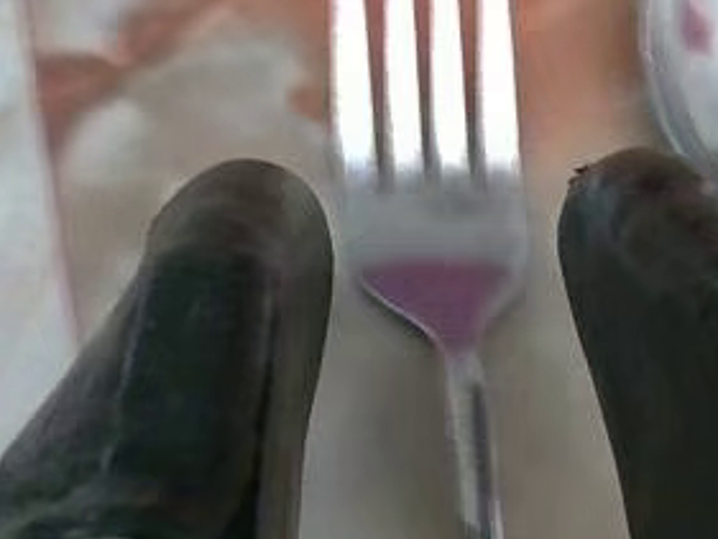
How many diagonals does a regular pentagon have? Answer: A regular pentagon has five diagonals.
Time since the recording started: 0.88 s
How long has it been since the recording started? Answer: It has been 0.88 seconds since the recording started.
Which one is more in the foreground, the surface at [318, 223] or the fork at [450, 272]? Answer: surface at [318, 223]
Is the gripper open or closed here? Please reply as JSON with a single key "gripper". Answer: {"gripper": "open"}
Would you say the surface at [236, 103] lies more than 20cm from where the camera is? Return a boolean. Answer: false
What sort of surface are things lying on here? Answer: A pale surface with orange-brown patches
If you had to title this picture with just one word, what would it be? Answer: Fork
